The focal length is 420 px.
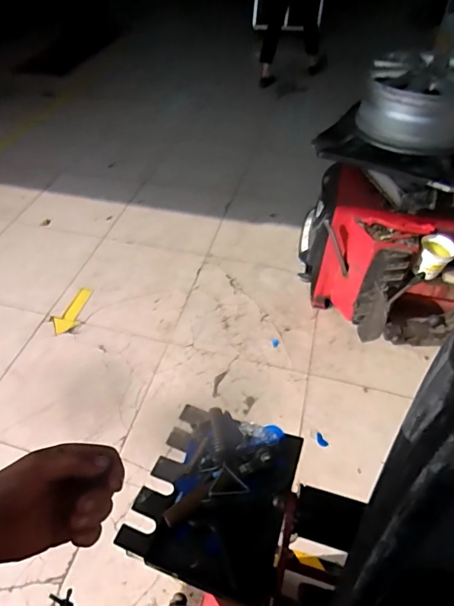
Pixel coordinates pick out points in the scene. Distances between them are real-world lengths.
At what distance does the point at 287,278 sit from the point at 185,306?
20.13 inches

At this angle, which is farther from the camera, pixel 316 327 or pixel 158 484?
pixel 316 327

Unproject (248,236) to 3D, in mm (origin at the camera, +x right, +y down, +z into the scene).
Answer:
(116, -368, 2354)

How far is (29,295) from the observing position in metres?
2.160

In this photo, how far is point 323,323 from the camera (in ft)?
6.367

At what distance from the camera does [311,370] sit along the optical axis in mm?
1784

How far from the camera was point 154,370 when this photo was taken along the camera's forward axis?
1798mm

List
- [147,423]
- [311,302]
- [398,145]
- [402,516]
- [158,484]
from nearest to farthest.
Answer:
[402,516] → [158,484] → [398,145] → [147,423] → [311,302]

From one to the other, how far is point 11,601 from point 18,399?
0.789 metres

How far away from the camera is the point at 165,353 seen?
182.9 centimetres

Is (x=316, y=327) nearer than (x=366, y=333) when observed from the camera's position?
No

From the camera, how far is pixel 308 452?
61.05 inches

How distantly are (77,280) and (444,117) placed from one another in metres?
1.700

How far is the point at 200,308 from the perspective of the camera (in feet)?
6.628

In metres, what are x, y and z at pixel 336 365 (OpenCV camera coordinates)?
(0.445, 0.255, 1.785)

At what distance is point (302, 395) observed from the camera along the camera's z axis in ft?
5.497

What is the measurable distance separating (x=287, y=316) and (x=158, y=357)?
2.037 ft

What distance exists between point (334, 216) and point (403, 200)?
0.878 ft

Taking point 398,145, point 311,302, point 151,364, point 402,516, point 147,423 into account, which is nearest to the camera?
point 402,516

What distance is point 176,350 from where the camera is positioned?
1847 millimetres

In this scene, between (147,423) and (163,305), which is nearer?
(147,423)

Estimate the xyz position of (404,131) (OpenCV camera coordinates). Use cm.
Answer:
(57.2, -55.8, 141.5)

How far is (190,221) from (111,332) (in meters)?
0.908
